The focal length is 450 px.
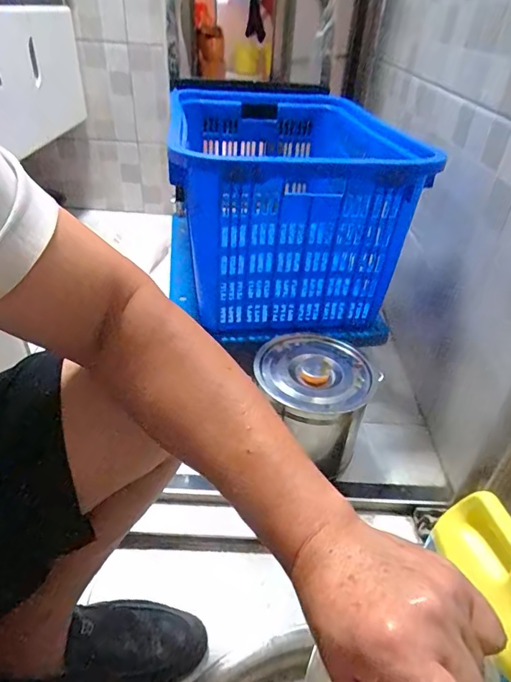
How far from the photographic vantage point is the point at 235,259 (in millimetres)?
794

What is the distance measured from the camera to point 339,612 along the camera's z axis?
235 millimetres

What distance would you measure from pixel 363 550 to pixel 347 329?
689mm

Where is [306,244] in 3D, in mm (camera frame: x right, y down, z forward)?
(90, -172, 796)

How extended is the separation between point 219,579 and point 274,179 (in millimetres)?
632

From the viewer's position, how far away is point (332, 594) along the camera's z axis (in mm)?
246

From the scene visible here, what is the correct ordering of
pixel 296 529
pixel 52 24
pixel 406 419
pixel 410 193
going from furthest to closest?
pixel 52 24
pixel 406 419
pixel 410 193
pixel 296 529

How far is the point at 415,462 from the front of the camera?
34.14 inches

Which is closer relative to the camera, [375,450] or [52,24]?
[375,450]

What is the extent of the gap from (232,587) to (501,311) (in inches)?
28.82

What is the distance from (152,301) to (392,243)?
62.3 cm

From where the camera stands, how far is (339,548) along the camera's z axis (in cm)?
27.0

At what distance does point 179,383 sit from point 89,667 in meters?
0.482

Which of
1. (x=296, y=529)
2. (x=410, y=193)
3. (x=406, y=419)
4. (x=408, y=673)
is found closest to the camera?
(x=408, y=673)

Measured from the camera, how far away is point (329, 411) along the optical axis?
0.696 meters

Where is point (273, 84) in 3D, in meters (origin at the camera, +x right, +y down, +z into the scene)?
(0.047, -0.689, 1.200)

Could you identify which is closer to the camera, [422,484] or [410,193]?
[410,193]

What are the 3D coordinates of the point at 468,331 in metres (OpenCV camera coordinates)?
(0.474, -0.022, 0.994)

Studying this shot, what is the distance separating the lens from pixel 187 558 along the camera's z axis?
717 millimetres

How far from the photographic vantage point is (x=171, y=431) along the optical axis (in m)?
0.316

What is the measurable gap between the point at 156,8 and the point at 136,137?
0.378 metres

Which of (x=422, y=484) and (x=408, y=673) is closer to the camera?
(x=408, y=673)

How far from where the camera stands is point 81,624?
22.68 inches
